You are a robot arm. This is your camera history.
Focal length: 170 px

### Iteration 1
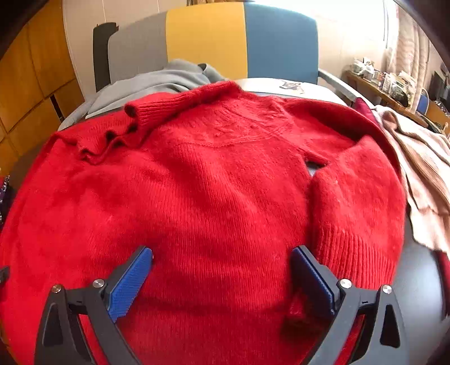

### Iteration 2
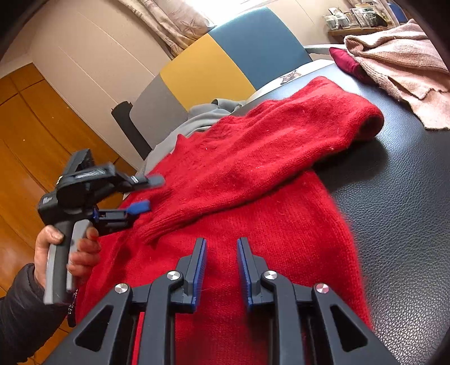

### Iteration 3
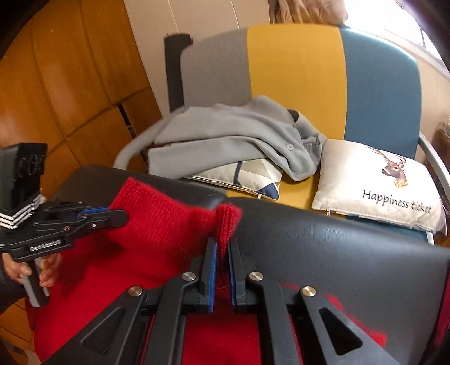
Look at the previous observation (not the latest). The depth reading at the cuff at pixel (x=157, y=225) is 7.4in.
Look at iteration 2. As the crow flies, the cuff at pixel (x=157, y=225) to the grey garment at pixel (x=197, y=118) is 27.6in.
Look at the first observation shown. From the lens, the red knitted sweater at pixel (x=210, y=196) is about 5.0in away.
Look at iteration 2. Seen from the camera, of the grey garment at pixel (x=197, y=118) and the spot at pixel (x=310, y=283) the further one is the grey garment at pixel (x=197, y=118).
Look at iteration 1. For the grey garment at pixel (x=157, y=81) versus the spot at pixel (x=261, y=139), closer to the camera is the spot at pixel (x=261, y=139).
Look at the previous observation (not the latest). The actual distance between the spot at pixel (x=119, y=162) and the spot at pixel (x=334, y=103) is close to 67.7in.
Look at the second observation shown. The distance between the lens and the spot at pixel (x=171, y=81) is 31.5in.
